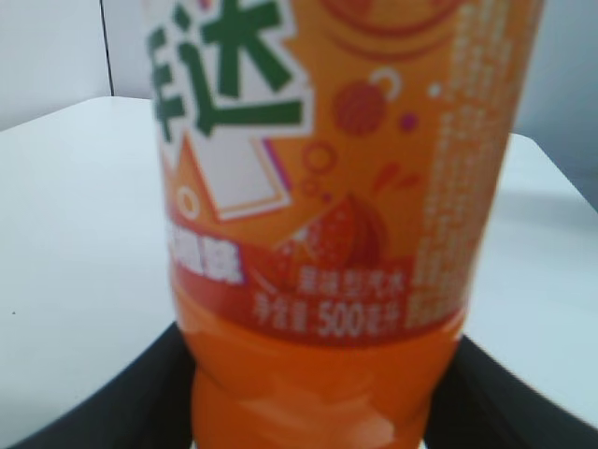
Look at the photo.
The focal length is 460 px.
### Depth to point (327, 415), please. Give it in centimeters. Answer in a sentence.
The range from the camera to point (327, 415) is 7.2 cm.

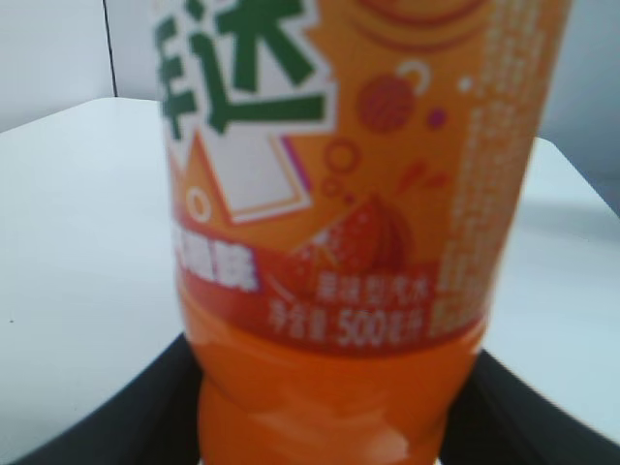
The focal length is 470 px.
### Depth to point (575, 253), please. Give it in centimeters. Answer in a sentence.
The range from the camera to point (575, 253) is 30.3 cm.

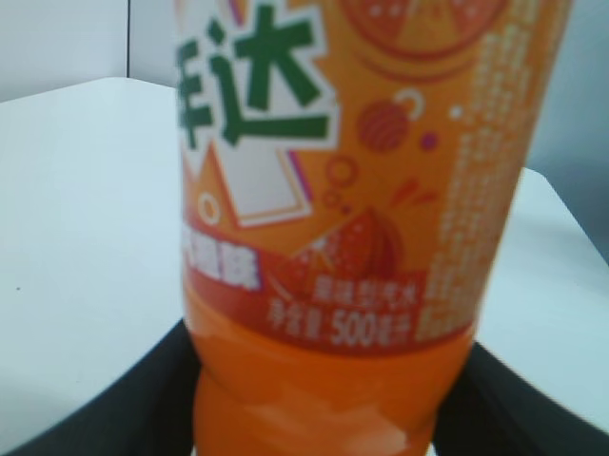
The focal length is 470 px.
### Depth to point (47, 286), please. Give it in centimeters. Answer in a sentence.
The range from the camera to point (47, 286) is 21.7 cm.

